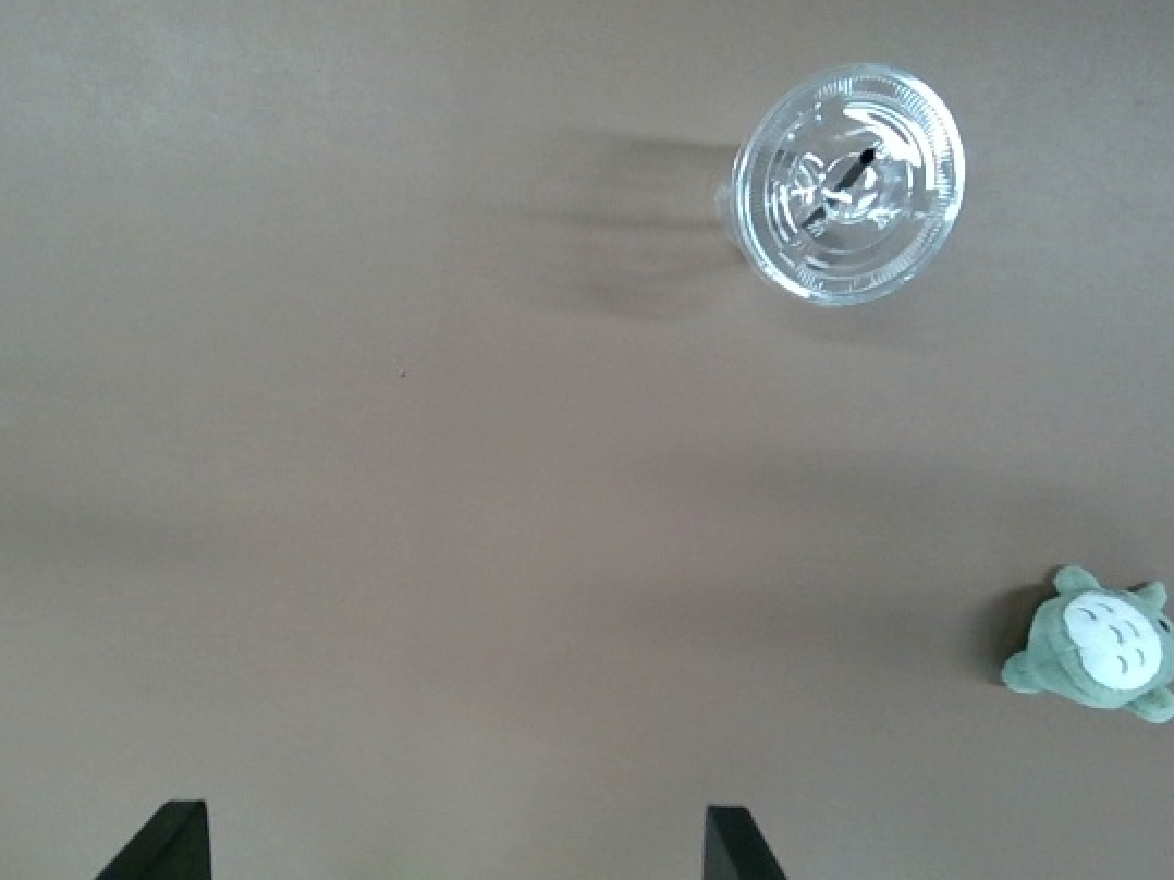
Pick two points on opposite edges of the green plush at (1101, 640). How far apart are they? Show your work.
True span ≈ 7.6 cm
Edge pixels: (1086, 705), (1113, 590)
Apparent span = √((1113 − 1086)² + (705 − 590)²) = 118 px
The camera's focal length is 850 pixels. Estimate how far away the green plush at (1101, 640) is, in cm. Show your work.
Depth = focal length × true span / apparent span = 850 × 7.6 / 118 = 54.7 cm
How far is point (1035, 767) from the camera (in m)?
0.621
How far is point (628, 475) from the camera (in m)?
0.554
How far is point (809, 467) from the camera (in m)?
0.551
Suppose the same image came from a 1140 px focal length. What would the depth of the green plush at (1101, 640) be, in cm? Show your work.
Depth = focal length × true span / apparent span = 1140 × 7.6 / 118 = 73.4 cm
